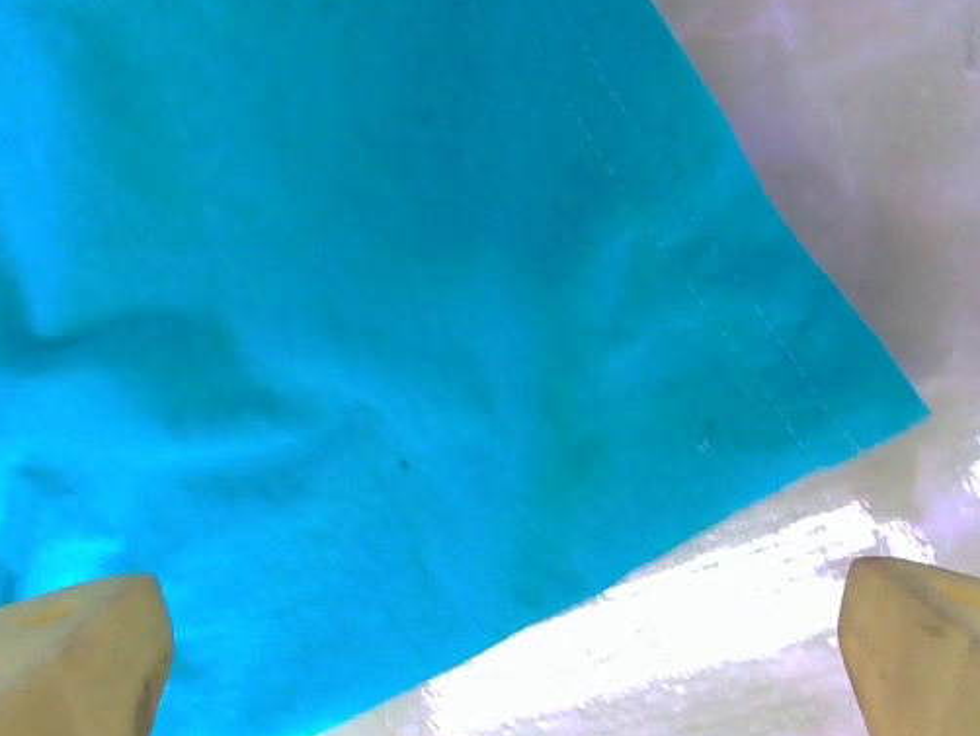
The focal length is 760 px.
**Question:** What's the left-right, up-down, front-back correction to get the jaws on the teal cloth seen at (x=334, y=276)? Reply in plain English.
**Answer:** Seen from the gripper's frame, the fingertips reach the teal cloth seen at (x=334, y=276) by moving 32 mm left, 16 mm up and 67 mm forward.

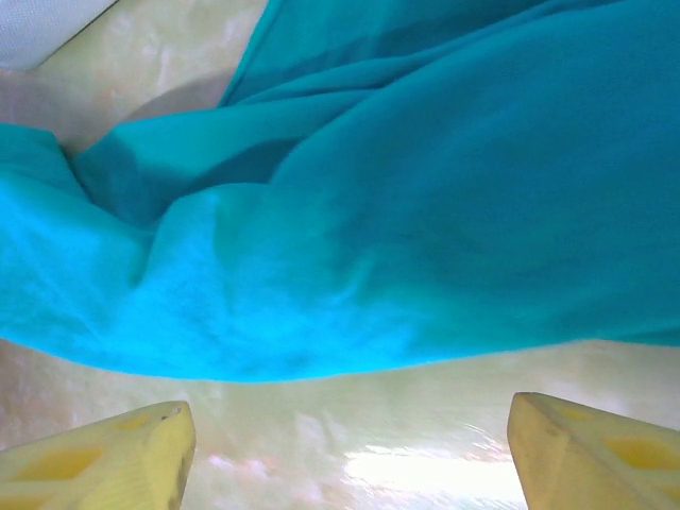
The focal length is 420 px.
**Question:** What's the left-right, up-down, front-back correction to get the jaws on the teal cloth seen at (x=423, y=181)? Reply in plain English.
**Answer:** Seen from the gripper's frame, the fingertips reach the teal cloth seen at (x=423, y=181) by moving 21 mm right, 42 mm up and 48 mm forward.

